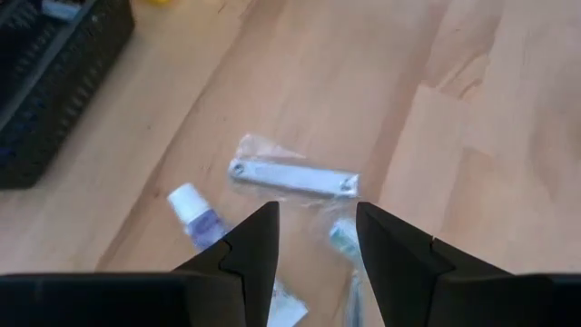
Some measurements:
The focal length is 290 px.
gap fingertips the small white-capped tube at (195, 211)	8cm.
